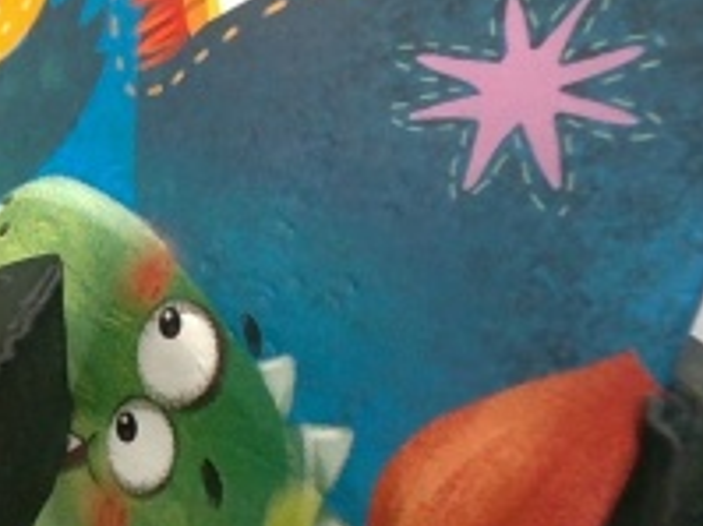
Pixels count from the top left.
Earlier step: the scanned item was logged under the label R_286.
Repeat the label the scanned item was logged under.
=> R_286
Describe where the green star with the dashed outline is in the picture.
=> The star with the dashed outline is pink rather than green, and it is at the upper right.
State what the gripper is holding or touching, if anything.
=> The dark gripper fingers at the left and right edges don't clearly hold anything; they are just seen in front of a colourful illustrated surface.
What's the depth to pixel 312,248? Reply in plain English.
=> The picture puts pixel 312,248 at a depth of 0.086 meters.
Tell me whether pixel 8,37 is closer to the camera than pixel 188,142.
=> no
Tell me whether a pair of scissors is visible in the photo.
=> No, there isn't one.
